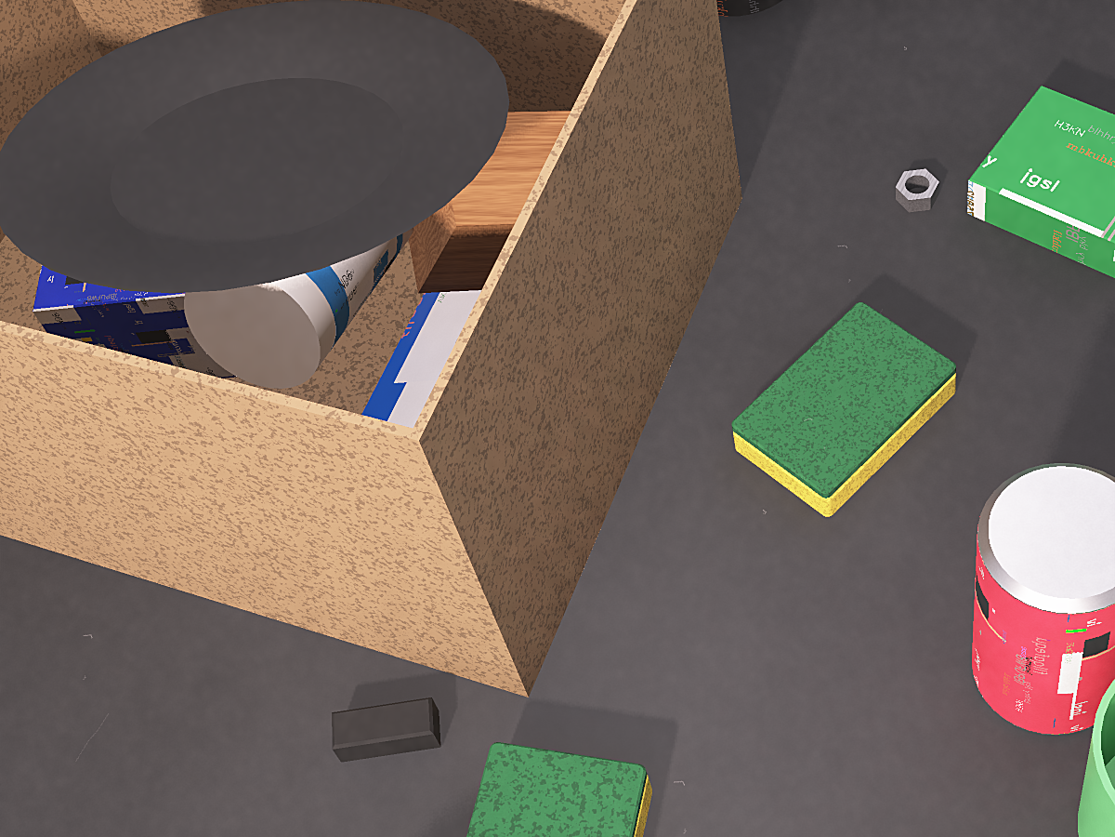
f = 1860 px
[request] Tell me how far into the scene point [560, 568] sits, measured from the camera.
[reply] 33 inches.
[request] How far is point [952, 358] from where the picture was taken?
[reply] 36 inches.
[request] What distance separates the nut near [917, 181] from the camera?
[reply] 38 inches.
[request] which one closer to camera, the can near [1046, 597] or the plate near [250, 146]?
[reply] The can.
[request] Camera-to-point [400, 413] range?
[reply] 35 inches.
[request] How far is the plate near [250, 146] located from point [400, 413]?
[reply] 6 inches.
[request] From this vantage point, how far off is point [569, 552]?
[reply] 34 inches.
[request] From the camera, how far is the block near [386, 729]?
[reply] 33 inches.
